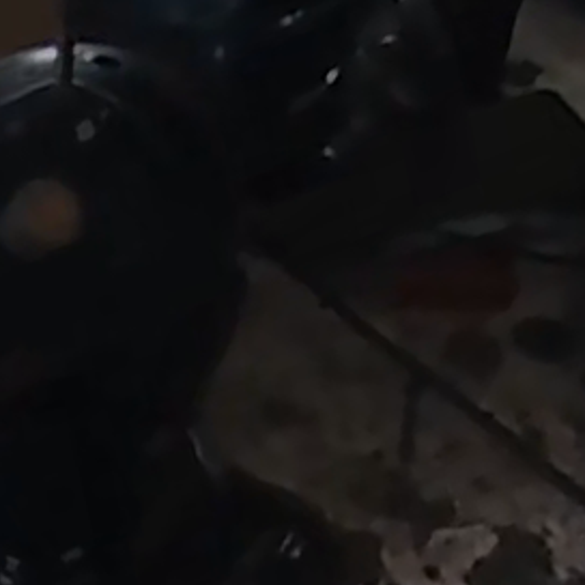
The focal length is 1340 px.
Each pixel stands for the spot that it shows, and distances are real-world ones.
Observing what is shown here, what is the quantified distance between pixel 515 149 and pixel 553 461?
0.533 ft

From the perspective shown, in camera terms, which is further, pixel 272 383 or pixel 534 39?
pixel 534 39

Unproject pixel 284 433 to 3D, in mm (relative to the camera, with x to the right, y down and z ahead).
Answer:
(-3, 51, 490)

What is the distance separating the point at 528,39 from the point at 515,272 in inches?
7.19

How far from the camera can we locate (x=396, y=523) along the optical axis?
0.470m

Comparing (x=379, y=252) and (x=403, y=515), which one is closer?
(x=403, y=515)

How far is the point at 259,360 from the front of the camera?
0.500m

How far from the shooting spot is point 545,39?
2.269 ft

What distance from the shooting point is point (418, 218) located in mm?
550

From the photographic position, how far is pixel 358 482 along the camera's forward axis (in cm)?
48.2

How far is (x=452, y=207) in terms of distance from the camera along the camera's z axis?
0.558 metres

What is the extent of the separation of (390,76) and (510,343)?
0.704ft

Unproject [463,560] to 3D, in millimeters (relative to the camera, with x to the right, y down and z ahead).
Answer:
(59, 92, 464)

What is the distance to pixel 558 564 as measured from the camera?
18.59 inches

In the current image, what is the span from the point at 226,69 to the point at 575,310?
0.770 feet

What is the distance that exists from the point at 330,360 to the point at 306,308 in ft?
0.072

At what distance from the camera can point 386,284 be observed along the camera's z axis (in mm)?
537

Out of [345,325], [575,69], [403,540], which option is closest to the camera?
[403,540]

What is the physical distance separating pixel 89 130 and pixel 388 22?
0.088 meters

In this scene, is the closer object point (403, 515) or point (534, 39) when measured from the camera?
point (403, 515)

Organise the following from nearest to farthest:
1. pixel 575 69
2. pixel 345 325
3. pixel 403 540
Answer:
pixel 403 540 < pixel 345 325 < pixel 575 69

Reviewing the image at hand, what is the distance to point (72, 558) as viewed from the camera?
0.383 m

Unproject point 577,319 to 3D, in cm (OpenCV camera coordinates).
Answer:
(11.3, 1.1, 53.6)
